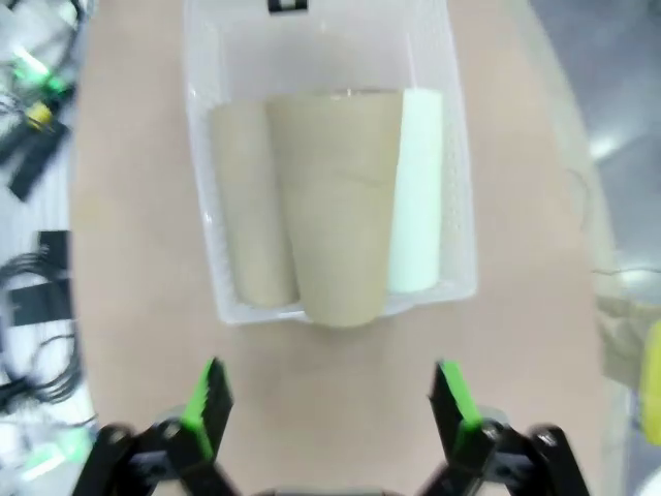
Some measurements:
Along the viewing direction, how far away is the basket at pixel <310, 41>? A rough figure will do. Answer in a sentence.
Seen from the camera, the basket at pixel <310, 41> lies at a depth of 0.39 metres.
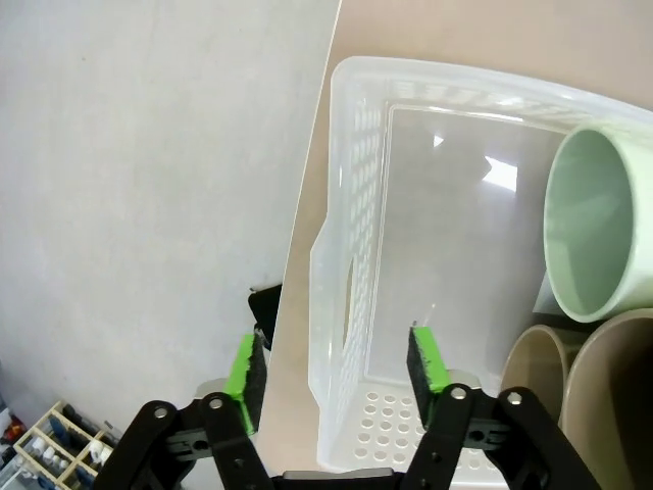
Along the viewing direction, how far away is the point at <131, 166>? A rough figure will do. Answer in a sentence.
Seen from the camera, the point at <131, 166> lies at a depth of 1.25 metres.
